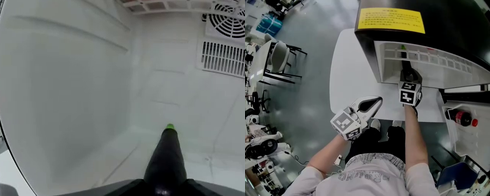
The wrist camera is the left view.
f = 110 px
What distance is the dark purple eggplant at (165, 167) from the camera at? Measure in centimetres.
8 centimeters.
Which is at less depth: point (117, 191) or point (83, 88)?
Point (117, 191).
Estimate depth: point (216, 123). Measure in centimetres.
14 centimeters.
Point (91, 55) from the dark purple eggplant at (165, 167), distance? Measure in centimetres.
15 centimeters.
